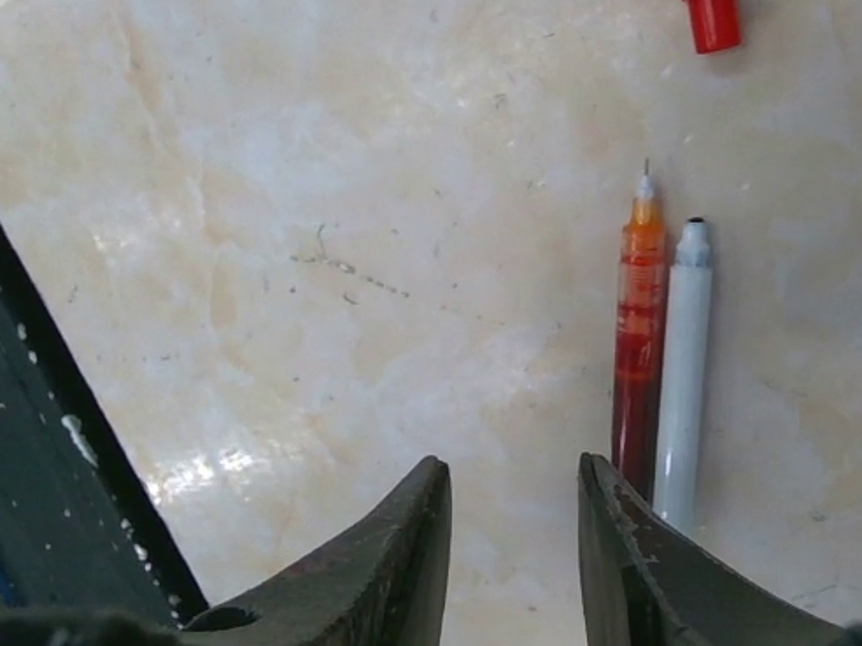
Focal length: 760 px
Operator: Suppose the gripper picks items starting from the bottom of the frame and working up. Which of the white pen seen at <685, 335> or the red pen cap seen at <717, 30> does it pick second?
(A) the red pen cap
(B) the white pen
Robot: (A) the red pen cap
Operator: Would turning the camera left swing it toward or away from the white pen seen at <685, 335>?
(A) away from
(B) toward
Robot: (A) away from
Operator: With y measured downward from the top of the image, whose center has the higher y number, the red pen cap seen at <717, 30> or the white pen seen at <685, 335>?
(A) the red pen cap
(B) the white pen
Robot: (B) the white pen
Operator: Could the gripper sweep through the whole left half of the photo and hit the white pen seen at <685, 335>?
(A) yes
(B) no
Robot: (B) no
